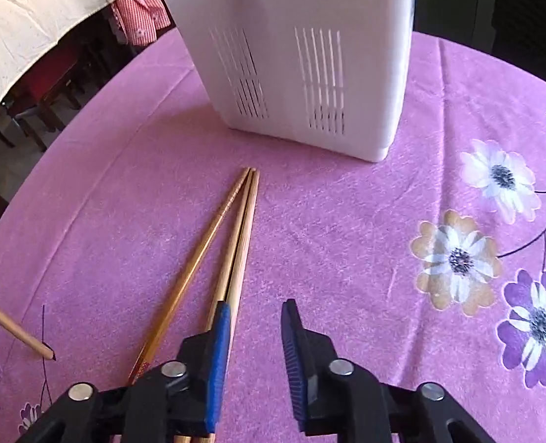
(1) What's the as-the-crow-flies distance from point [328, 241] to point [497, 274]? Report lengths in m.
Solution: 0.108 m or so.
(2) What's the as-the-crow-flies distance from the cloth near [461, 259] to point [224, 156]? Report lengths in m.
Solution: 0.176 m or so.
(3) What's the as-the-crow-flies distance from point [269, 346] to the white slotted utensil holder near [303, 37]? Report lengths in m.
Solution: 0.158 m or so.
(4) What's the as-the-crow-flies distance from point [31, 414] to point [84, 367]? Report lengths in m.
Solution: 0.075 m or so.
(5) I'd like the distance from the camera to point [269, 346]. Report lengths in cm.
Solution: Somewhere near 14.8 cm.
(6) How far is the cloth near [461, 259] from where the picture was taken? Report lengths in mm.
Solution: Close to 152 mm.
